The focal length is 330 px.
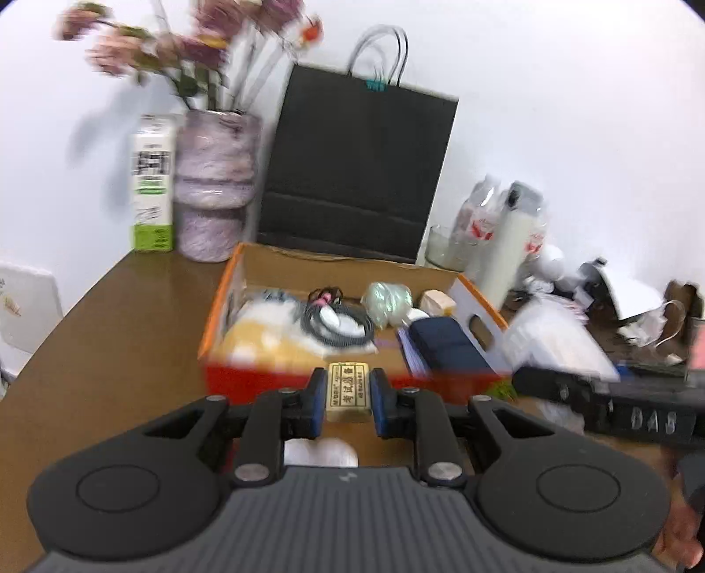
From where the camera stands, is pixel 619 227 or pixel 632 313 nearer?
pixel 632 313

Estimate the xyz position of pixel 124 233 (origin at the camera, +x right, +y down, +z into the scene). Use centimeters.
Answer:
(-47.1, -12.9, 56.5)

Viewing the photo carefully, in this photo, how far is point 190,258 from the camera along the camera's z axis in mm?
492

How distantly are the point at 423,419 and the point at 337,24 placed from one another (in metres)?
0.594

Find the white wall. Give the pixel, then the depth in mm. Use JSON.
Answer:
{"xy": [551, 110], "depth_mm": 500}

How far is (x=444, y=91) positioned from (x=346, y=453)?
574mm

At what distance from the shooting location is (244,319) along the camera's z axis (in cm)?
30.0

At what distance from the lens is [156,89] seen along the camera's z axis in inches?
17.17

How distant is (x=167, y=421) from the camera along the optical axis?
0.246 feet

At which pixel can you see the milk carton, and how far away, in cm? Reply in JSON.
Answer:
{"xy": [152, 180], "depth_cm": 43.1}

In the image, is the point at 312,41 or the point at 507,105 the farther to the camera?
the point at 507,105

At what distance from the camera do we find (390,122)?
1.392 ft

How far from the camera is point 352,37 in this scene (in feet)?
1.413

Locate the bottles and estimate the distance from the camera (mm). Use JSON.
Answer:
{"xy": [506, 229], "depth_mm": 487}

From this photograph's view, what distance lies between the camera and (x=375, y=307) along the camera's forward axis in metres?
0.417

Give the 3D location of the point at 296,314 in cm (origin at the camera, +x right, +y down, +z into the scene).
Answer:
(-5.9, 2.1, 35.9)

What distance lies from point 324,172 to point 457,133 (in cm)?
27.3

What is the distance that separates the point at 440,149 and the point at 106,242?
0.681 metres

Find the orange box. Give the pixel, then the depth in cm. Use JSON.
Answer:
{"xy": [228, 379], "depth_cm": 23.9}

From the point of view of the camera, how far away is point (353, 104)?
41.2cm
